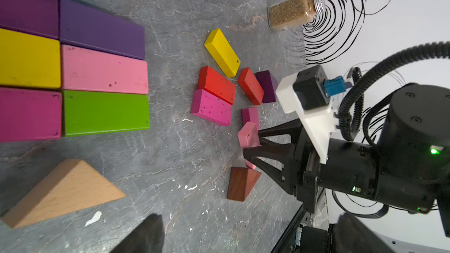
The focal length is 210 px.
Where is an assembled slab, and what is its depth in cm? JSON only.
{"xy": [51, 62], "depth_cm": 13.3}
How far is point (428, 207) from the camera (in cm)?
19.5
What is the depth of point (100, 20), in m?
0.160
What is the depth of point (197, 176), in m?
0.248
